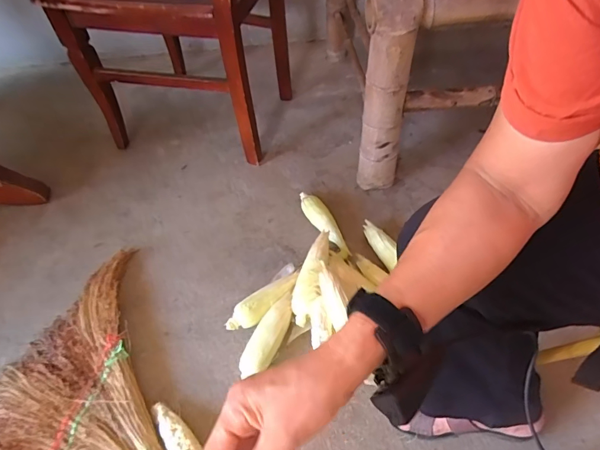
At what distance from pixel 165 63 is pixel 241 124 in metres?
0.563

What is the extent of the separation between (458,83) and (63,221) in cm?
130.1

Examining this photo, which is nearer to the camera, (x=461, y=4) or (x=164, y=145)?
(x=461, y=4)

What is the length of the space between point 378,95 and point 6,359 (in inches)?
34.50

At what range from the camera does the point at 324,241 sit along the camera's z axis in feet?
2.829

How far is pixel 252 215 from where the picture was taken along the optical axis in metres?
1.009

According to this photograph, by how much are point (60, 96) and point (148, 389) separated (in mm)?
960

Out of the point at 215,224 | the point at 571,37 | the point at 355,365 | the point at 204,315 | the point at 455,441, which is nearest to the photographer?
the point at 571,37

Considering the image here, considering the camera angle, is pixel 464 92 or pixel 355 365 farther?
pixel 464 92

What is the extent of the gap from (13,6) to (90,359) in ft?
3.584

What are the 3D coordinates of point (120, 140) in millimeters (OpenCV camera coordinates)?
(-482, -228, 1135)

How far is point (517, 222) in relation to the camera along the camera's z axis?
0.335m

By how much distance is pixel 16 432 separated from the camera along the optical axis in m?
0.680

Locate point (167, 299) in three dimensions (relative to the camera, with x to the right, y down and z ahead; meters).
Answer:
(-0.275, 0.156, 0.870)

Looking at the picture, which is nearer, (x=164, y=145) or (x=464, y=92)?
(x=464, y=92)

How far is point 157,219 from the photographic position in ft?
3.315

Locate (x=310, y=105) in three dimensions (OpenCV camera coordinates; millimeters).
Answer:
(34, -373, 1269)

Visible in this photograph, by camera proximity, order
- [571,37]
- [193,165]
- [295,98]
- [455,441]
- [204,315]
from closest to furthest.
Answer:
[571,37] → [455,441] → [204,315] → [193,165] → [295,98]

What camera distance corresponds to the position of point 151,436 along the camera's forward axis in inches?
26.74

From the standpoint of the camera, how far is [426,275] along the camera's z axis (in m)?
0.315

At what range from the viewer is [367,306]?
12.42 inches

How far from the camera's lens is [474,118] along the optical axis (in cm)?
110.9

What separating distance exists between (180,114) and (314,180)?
472mm
